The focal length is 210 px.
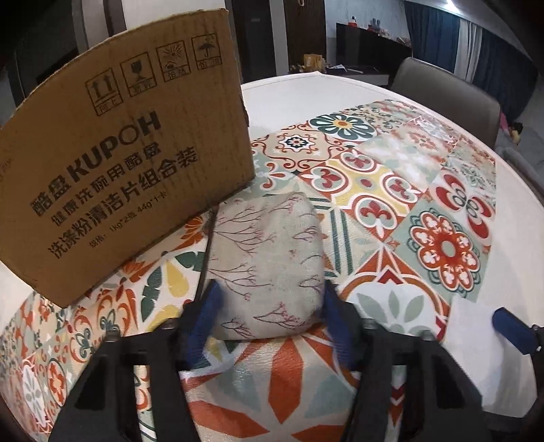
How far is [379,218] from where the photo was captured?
0.503 ft

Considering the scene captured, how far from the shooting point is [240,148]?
15.2 cm

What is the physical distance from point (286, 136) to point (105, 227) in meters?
0.222

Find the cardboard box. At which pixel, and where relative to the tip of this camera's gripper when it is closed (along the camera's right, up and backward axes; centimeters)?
(112, 163), offset (-9.4, 7.5, 3.6)

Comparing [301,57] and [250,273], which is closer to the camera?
[250,273]

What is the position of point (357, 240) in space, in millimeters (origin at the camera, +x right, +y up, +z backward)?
(65, -6, -144)

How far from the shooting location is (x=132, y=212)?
0.406ft

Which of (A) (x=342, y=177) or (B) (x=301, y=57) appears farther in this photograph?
(B) (x=301, y=57)

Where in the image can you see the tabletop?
(469, 326)

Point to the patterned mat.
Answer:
[391, 190]

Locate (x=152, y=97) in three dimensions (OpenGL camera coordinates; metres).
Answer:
(-0.066, 0.076, -0.087)

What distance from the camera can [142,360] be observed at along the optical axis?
61 millimetres

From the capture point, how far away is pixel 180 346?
0.067m

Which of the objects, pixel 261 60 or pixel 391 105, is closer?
pixel 391 105

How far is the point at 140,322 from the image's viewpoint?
0.386ft

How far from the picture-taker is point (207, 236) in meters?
0.157

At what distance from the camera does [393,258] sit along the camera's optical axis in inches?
5.19

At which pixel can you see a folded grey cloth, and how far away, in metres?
(269,265), 0.116 metres

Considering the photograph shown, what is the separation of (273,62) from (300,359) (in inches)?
120.81

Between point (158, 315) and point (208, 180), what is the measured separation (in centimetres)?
10.6

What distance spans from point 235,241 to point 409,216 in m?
0.147
